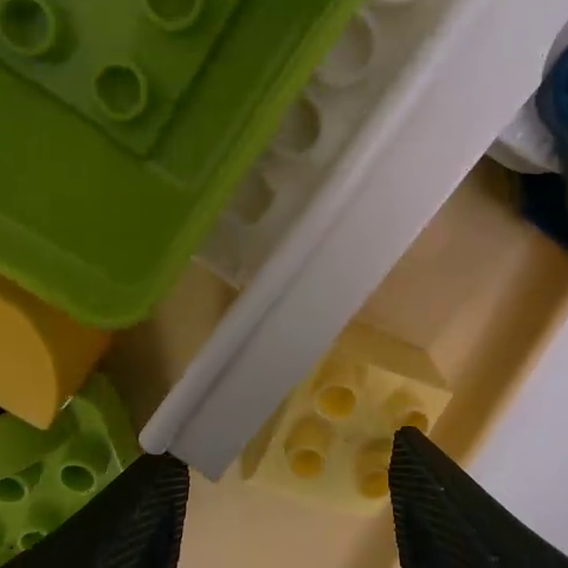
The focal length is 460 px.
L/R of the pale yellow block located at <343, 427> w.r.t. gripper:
Right.
